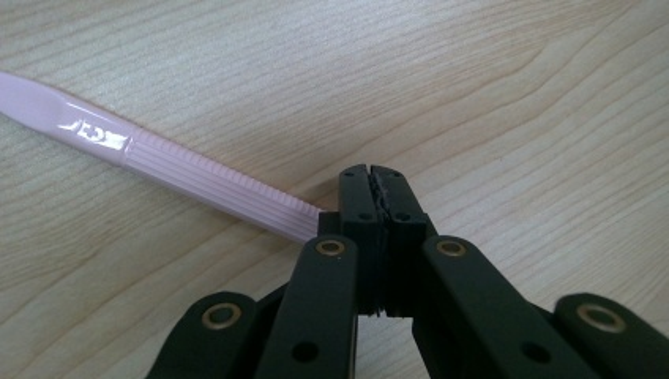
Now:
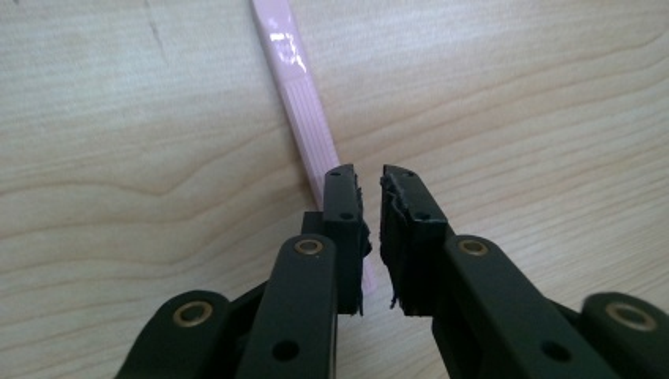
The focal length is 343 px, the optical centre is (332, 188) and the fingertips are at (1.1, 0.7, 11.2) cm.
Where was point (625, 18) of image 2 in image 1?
[488, 43]
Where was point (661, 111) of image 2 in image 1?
[562, 138]
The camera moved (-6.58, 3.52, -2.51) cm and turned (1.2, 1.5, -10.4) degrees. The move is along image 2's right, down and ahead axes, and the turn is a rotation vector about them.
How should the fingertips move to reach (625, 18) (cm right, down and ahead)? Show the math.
Match in image 1: (488, 43)
Lens distortion: small
Corrected for the turn = (488, 43) rotated by (-1.2, -1.5, 10.4) degrees = (499, 82)
Shift in x = 499 - 625 = -126 px
Pixels from centre = 499 - 332 = 167 px
Depth = (focal length * move right - pixels from centre * move ahead) / shift = (343 * (-6.58) - 167 * (-2.51)) / (-126) = (-2256.94 - (-419.17)) / (-126) = -1837.77 / (-126) = 14.6 cm
Right of the camera = (x - centre x) * depth / focal length = (625 - 332) * 14.6 / 343 = 12.5 cm
Down from the camera = (y - centre y) * depth / focal length = (18 - 188) * 14.6 / 343 = -7.2 cm
From the fingertips = (right, down, depth) - fingertips = (12.5, -7.2, 14.6) - (1.1, 0.7, 11.2) = (11.4, -7.9, 3.4) cm
Is that point where the fingertips would close? no
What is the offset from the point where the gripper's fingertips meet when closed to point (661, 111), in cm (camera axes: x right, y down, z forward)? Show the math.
Match in image 1: (562, 138)
Lens distortion: small
Corrected for the turn = (562, 138) rotated by (-1.2, -1.5, 10.4) degrees = (553, 187)
Shift in x = 553 - 661 = -108 px
Pixels from centre = 553 - 332 = 221 px
Depth = (focal length * move right - pixels from centre * move ahead) / shift = (343 * (-6.58) - 221 * (-2.51)) / (-108) = (-2256.94 - (-554.71)) / (-108) = -1702.23 / (-108) = 15.8 cm
Right of the camera ≈ 15.3 cm
Down from the camera ≈ -3.6 cm
From the fingertips = (right, down, depth) - fingertips = (15.3, -3.6, 15.8) - (1.1, 0.7, 11.2) = (14.2, -4.3, 4.6) cm
Is that point where the fingertips would close? no
